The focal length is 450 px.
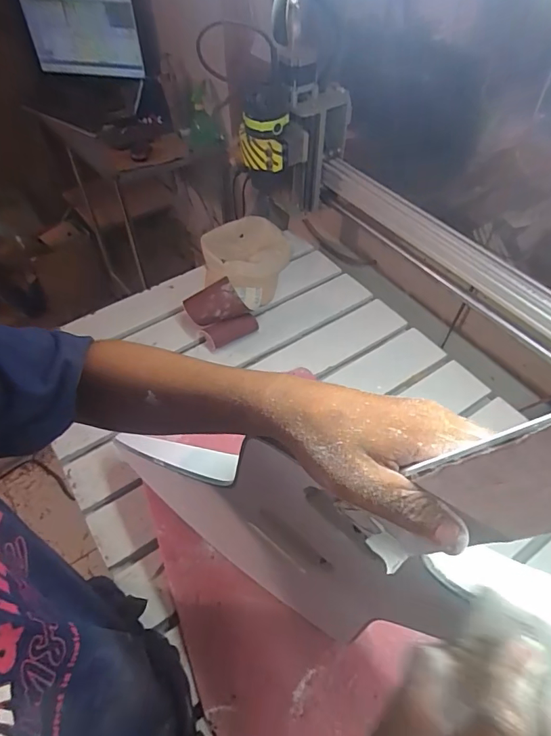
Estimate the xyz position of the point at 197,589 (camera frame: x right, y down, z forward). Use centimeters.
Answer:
(-10.6, 30.2, 60.9)

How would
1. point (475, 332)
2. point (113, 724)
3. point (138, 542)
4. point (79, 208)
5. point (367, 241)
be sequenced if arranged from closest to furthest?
point (113, 724) < point (138, 542) < point (475, 332) < point (367, 241) < point (79, 208)

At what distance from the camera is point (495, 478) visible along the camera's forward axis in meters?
0.205

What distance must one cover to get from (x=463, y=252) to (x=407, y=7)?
1.768 feet

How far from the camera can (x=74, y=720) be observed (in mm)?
297

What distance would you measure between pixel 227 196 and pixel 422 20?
2.895 feet

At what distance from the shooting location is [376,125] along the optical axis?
130.9cm

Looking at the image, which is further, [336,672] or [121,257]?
[121,257]

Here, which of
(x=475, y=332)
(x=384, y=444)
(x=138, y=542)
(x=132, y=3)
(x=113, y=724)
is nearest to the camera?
(x=384, y=444)

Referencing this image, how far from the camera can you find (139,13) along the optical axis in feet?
4.431

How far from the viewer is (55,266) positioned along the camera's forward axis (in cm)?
180.1

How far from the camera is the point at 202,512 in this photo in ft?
2.171

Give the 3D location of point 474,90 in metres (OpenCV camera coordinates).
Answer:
(0.479, -0.665, 1.112)

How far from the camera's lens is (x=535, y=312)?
0.687 m

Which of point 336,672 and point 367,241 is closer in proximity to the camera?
point 336,672

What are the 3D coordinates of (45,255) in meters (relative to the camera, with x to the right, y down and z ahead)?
(-0.902, -0.437, 1.761)

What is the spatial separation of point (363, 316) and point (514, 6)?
61.9cm

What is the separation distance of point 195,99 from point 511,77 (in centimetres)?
81.6

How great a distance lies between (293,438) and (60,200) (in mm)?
1864

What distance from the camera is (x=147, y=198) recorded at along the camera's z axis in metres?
1.816

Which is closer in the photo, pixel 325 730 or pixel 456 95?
pixel 325 730

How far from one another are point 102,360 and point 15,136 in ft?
5.610

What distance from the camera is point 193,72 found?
132.2 cm
